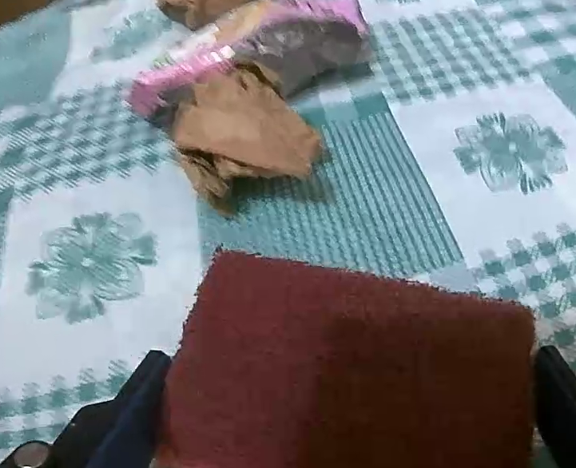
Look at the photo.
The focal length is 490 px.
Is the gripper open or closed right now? The gripper is open, with its fingers spread apart on either side.
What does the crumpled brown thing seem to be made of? Paper
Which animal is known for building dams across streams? The beaver
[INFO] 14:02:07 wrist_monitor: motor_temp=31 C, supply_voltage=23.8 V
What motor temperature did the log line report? The log line reported a motor temperature of 31 C.
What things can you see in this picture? A dark red block-like object, crumpled brown paper, a pink-edged wrapper, a patterned tablecloth and dark gripper fingers
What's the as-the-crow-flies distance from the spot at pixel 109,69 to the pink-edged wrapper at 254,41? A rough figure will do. The real-world distance between the spot at pixel 109,69 and the pink-edged wrapper at 254,41 is approximately 11 cm.
